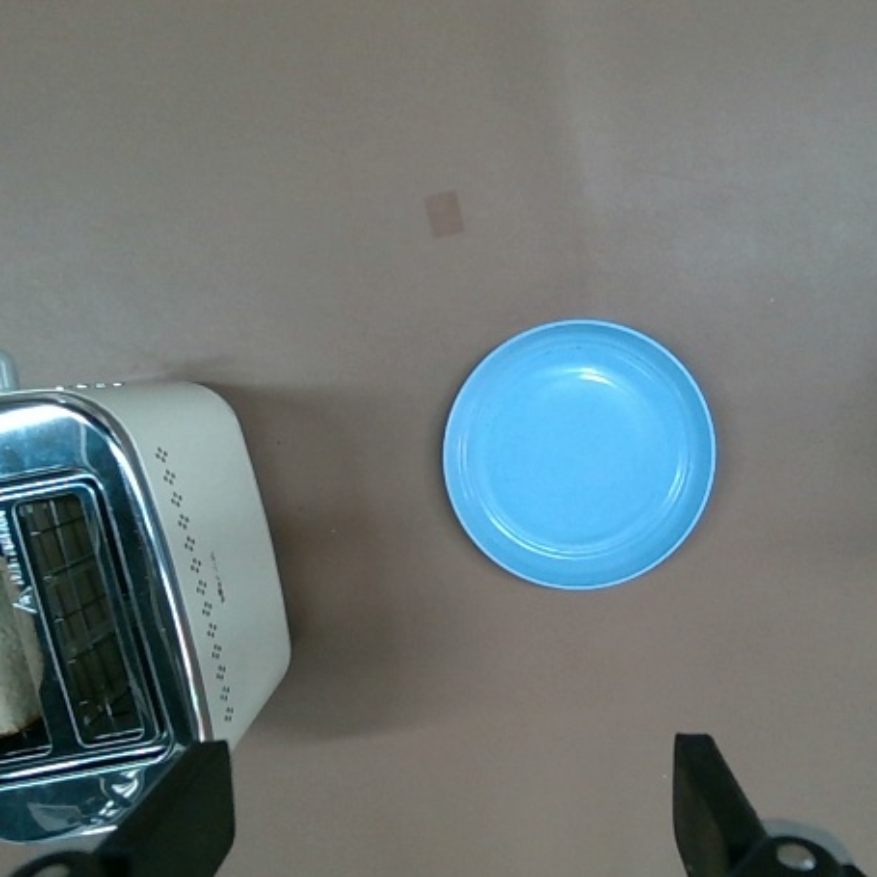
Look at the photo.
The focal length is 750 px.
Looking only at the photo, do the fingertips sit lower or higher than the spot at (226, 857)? In the photo, the fingertips appear higher than the spot at (226, 857).
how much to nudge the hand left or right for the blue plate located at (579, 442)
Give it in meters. The left-right offset of the blue plate located at (579, 442) with respect to the end effector is 0.065 meters to the right.
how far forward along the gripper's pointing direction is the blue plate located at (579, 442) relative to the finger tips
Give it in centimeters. Only counting the approach direction, the blue plate located at (579, 442) is forward of the fingertip plane by 40.0 centimeters.
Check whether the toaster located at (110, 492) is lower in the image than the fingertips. No.
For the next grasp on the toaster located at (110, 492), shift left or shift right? The toaster located at (110, 492) lies to the gripper's left.
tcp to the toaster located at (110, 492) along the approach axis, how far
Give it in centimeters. Ignoring sideways offset, the toaster located at (110, 492) is ahead of the fingertips along the approach axis by 22.6 centimeters.
